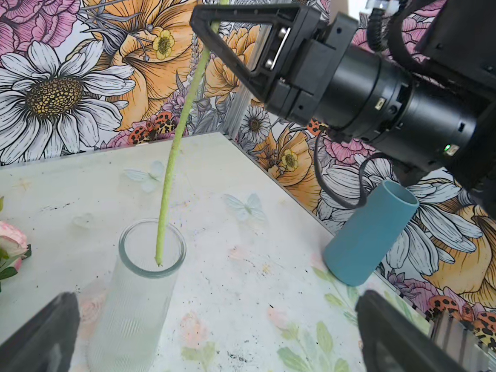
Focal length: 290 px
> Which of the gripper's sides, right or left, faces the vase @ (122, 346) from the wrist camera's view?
Left.
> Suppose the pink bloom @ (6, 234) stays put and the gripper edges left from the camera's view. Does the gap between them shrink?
Yes.
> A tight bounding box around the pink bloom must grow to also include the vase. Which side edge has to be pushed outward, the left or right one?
Right.
